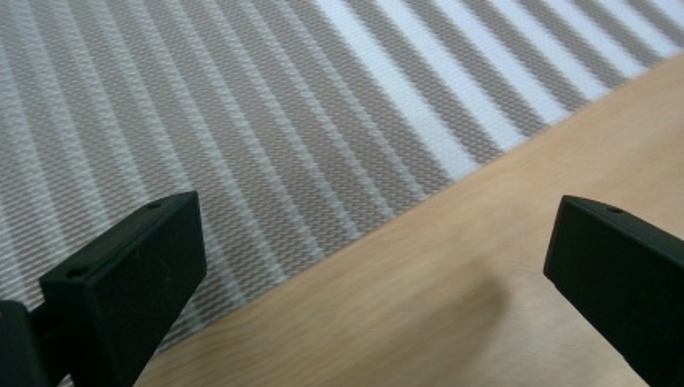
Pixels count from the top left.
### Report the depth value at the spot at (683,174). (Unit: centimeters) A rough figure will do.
It's roughly 12 cm from the lens.

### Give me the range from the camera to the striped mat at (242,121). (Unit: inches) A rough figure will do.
5 in from the camera.

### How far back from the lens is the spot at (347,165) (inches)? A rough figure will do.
The depth is 5 in.

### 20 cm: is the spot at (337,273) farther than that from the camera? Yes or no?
no

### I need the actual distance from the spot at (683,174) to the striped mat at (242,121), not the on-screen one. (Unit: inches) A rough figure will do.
About 6 in.

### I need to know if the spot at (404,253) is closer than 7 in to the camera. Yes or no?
yes

